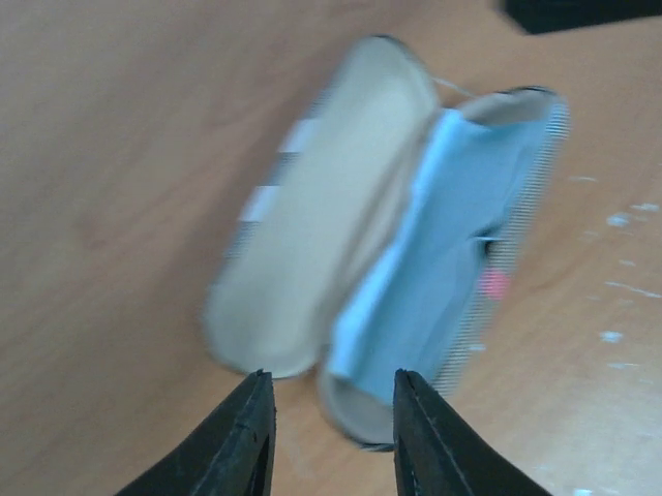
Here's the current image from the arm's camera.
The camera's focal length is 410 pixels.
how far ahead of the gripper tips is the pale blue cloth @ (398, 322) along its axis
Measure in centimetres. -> 7 cm
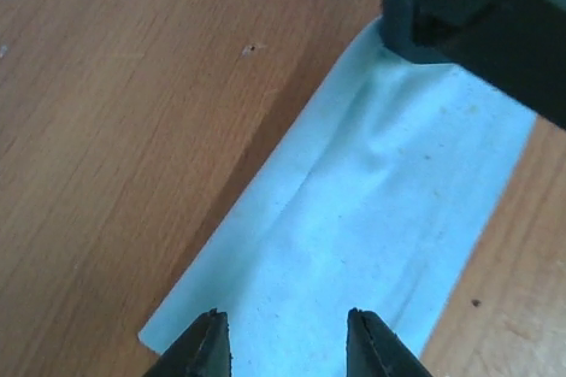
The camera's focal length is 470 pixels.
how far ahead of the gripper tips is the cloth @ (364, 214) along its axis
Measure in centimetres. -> 6 cm
